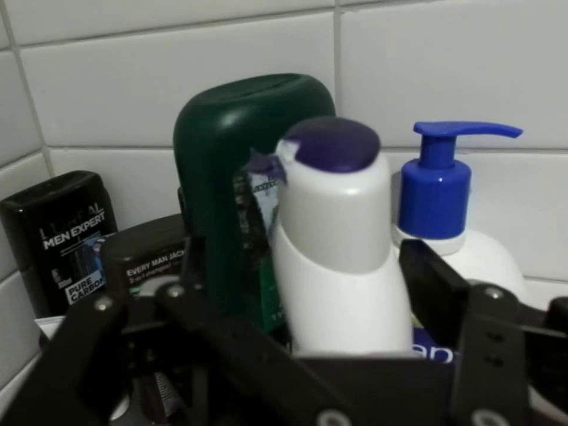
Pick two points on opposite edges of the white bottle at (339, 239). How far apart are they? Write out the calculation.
Actual size ≈ 3.7 cm
Endpoints: (272, 250), (391, 232)
Apparent size = √((391 − 272)² + (250 − 232)²) = 120 px
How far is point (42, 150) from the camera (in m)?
0.333
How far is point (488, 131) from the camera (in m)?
0.188
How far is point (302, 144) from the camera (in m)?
0.128
